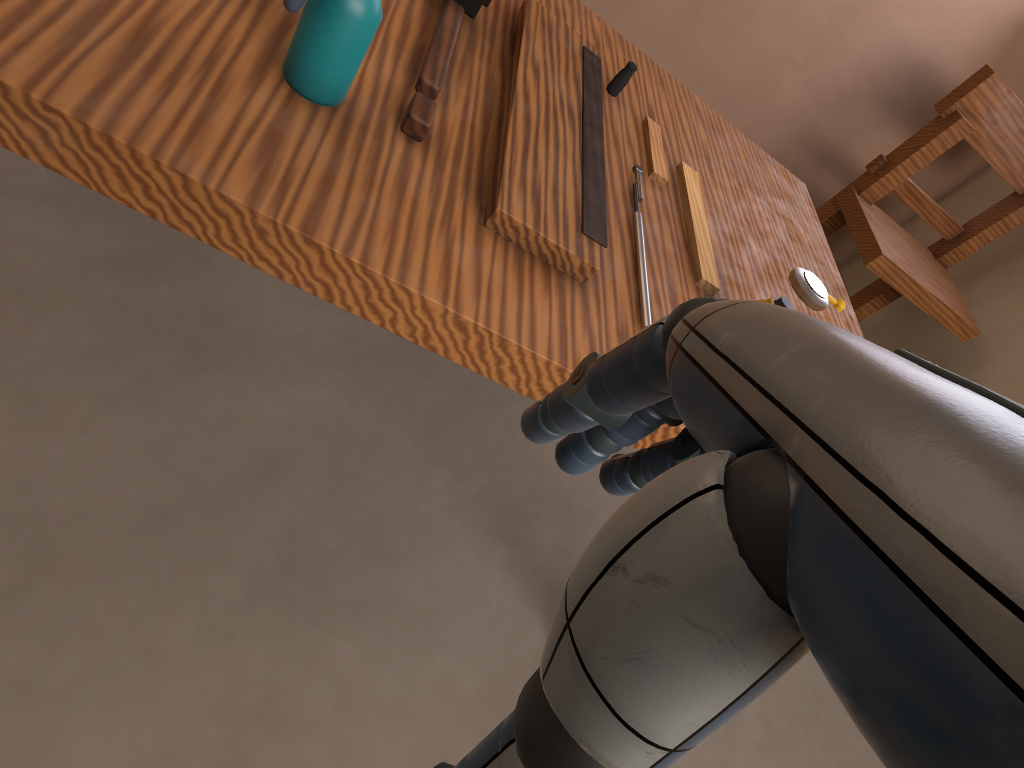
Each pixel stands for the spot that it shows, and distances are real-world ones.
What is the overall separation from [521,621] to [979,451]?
1.379 m

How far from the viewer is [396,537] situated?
1.280 m

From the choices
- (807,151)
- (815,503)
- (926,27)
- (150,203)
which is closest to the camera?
(815,503)

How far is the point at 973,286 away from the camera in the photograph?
2360mm

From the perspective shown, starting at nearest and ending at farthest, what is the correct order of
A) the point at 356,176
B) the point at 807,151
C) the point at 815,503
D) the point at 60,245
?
the point at 815,503 < the point at 356,176 < the point at 60,245 < the point at 807,151

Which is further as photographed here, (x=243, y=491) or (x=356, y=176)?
(x=243, y=491)

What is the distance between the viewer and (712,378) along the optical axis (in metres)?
0.100

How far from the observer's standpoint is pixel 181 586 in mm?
1020

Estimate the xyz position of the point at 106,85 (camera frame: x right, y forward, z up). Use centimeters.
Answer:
(-29.4, 45.6, 21.6)

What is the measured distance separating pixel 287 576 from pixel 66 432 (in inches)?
17.06

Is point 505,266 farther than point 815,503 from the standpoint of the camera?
Yes

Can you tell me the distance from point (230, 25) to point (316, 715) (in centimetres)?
98.9

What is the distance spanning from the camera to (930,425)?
0.067 m

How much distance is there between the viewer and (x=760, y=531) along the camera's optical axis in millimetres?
76

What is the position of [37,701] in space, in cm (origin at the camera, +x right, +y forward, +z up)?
(-64.4, 85.5, -43.1)

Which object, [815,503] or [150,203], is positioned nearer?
[815,503]

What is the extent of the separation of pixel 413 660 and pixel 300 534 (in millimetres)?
315

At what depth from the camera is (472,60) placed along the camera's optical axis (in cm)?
80.1

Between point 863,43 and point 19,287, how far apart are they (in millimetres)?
2576

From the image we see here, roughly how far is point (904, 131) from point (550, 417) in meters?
2.881

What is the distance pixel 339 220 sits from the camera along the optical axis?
522mm

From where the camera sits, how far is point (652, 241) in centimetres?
83.2

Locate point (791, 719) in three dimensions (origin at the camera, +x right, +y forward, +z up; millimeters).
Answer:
(738, 1662, -885)
